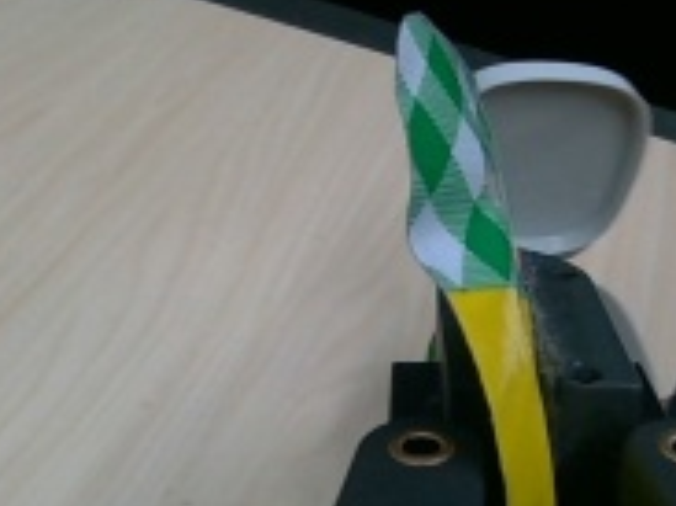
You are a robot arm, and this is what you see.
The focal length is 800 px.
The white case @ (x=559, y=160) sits 280 millimeters from the camera.
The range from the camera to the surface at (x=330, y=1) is 1543 millimeters.
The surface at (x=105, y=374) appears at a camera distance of 376 millimeters.
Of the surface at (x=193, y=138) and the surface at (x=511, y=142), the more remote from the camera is the surface at (x=193, y=138).
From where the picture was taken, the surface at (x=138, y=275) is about 421 millimeters away.
